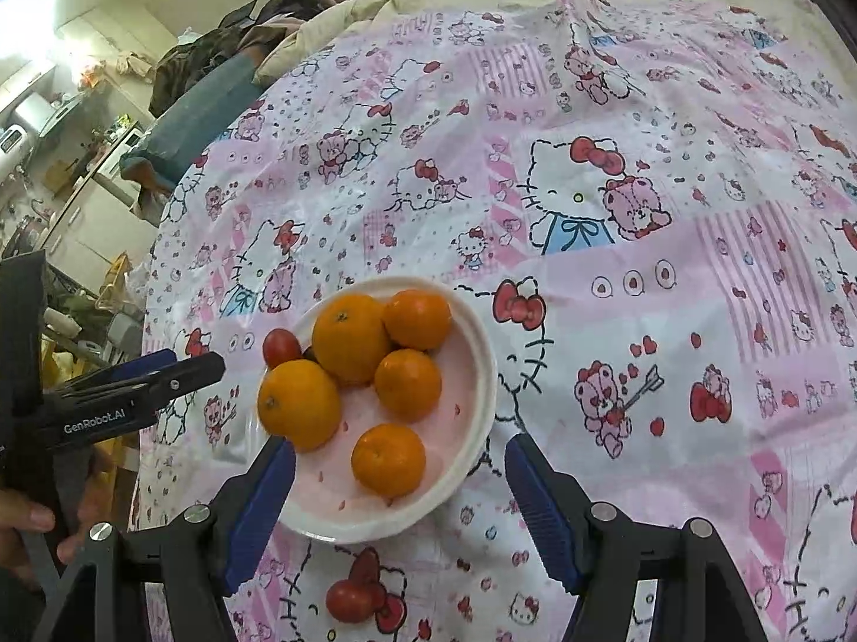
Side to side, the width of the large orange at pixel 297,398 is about 63 mm.
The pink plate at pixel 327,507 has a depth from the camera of 224 mm.
